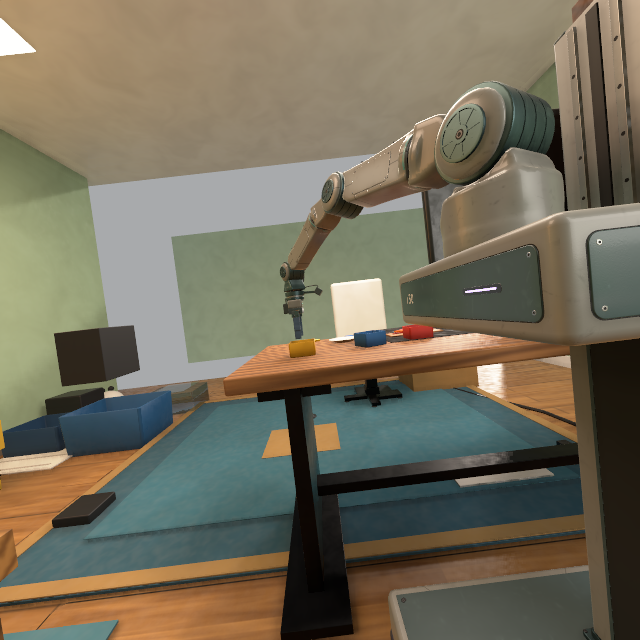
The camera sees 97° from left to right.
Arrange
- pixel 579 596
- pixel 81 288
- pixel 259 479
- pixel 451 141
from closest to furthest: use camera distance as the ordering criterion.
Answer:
pixel 451 141 → pixel 579 596 → pixel 259 479 → pixel 81 288

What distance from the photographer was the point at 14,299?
2626 millimetres

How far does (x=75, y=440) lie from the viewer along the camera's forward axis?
2.125 meters

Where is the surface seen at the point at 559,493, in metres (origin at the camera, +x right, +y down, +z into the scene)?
(0.999, 0.724, 1.171)

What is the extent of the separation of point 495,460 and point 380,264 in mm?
5897

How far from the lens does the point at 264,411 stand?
258.1cm

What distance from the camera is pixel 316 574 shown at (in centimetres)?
86.5

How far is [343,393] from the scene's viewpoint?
284.0 cm

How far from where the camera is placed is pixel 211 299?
6.632 m

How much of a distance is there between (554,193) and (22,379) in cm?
387.0

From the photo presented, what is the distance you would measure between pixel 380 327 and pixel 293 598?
7.268ft

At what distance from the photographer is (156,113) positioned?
272.3 centimetres

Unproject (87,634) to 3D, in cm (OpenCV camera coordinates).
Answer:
(-69.3, 93.8, 83.7)

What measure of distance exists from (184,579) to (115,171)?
14.507 ft

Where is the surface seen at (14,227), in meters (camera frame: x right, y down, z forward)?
(-2.941, -0.891, 2.703)

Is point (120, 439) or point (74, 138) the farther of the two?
point (74, 138)

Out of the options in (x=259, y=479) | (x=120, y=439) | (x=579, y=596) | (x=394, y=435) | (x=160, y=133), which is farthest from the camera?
(x=160, y=133)

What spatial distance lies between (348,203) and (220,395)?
325.2 cm

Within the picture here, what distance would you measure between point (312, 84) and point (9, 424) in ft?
13.386

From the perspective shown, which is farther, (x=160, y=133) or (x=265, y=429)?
(x=160, y=133)

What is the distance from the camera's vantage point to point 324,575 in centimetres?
91.8

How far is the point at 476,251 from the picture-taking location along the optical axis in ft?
0.878

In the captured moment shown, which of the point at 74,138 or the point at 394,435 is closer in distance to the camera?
the point at 394,435
